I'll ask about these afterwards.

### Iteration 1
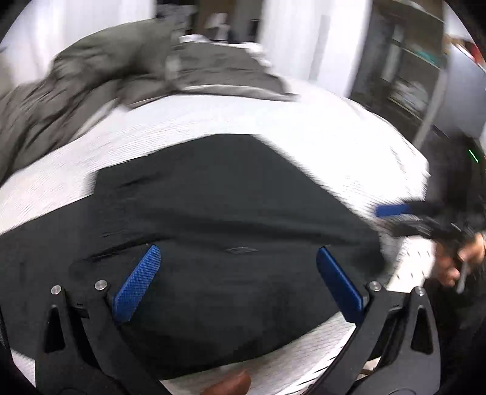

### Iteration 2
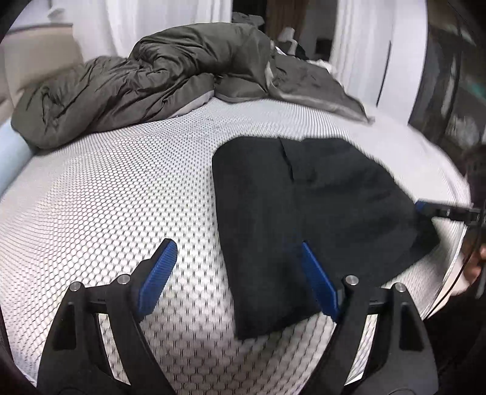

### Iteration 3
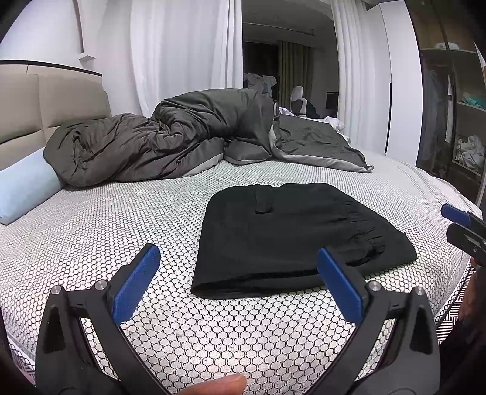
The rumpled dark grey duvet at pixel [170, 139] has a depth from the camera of 682 millimeters.
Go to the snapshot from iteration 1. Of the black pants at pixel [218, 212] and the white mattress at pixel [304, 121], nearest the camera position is the black pants.
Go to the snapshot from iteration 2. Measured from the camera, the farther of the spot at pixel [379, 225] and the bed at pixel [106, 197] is the bed at pixel [106, 197].
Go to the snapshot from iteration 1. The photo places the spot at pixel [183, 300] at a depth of 145 millimeters.
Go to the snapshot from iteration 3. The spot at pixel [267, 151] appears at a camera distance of 834 millimeters.
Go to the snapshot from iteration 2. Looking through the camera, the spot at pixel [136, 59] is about 618 millimeters away.
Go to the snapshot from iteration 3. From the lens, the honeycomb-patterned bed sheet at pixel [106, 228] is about 335 millimeters away.
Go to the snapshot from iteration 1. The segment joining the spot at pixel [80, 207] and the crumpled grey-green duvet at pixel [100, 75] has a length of 590 millimeters.
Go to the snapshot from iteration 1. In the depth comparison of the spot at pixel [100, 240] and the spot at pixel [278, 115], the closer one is the spot at pixel [100, 240].
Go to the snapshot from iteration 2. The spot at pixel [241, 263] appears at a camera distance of 153 millimeters.
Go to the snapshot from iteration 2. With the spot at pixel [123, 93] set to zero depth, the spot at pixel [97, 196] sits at -183 millimeters.
